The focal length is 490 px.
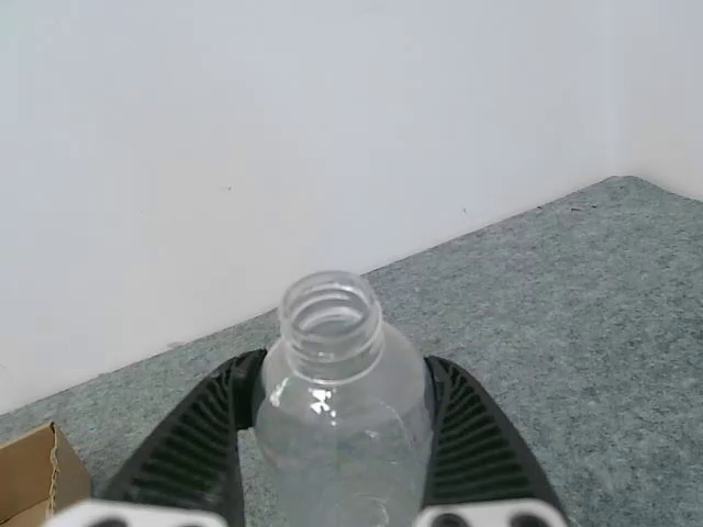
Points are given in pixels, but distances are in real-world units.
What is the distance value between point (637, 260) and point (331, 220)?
281mm

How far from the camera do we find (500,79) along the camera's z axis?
1.635ft

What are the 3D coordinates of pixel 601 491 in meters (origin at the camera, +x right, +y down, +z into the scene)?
(0.123, 0.117, 0.255)

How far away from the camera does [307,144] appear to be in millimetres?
459

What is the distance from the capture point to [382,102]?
18.41 inches

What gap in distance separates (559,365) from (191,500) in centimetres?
30.8

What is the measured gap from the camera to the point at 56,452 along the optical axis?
29.9 centimetres

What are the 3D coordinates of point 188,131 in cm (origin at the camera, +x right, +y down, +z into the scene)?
(-14.7, -11.3, 42.2)

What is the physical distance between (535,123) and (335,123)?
22.3 centimetres

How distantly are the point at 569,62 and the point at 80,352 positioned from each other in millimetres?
560

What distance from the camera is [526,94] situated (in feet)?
1.69

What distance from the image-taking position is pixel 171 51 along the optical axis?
39.7cm

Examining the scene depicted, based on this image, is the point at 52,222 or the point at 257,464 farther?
the point at 52,222

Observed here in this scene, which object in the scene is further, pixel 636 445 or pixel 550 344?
pixel 550 344

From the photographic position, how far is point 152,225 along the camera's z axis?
0.44 meters

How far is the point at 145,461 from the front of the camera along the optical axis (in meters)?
0.09

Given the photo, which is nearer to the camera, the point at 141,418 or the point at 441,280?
the point at 141,418

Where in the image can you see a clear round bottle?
(331, 406)
